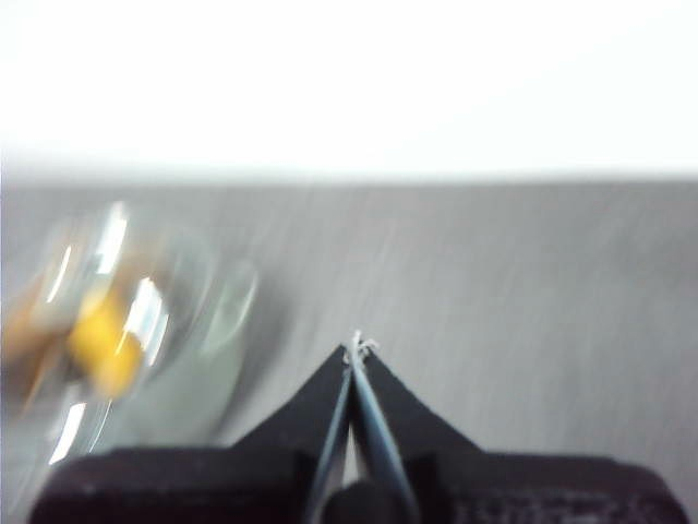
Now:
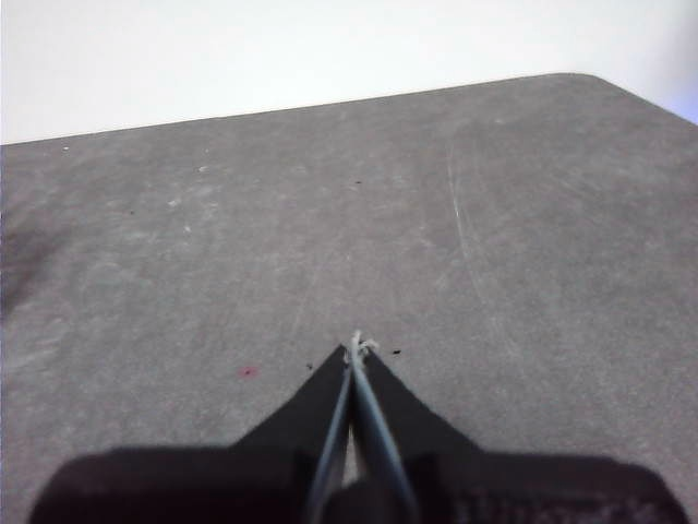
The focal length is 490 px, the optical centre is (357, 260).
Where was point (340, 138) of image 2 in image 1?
[503, 224]
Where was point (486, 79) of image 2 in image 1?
[654, 171]
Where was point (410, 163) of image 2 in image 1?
[559, 274]
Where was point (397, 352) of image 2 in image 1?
hidden
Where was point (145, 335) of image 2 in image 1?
hidden
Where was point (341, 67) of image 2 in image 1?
[516, 148]
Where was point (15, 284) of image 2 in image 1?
[270, 335]
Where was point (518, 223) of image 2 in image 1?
[637, 375]
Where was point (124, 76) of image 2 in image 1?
[335, 136]
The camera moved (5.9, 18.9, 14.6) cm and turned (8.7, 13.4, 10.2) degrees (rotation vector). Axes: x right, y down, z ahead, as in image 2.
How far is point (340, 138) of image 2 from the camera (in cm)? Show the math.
Match in image 1: (503, 224)
Lens distortion: small
With the camera's turn undone = (503, 224) rotated by (-8.7, -13.4, -10.2) degrees = (383, 284)
Disparity in y = 284 - 138 = 146 px
Pixels from centre = 284 - 260 = 24 px
Depth = (focal length * move down - pixels from centre * move ahead) / disparity = (490 * 18.9 - 24 * 14.6) / 146 = (9261 - 350.4) / 146 = 8910.6 / 146 = 61.0 cm
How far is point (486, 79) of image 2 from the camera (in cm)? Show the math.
Match in image 1: (654, 171)
Lens distortion: small
With the camera's turn undone = (654, 171) rotated by (-8.7, -13.4, -10.2) degrees = (499, 216)
Disparity in y = 216 - 79 = 137 px
Pixels from centre = 216 - 260 = -44 px
Depth = (focal length * move down - pixels from centre * move ahead) / disparity = (490 * 18.9 - (-44) * 14.6) / 137 = (9261 - (-642.4)) / 137 = 9903.4 / 137 = 72.3 cm
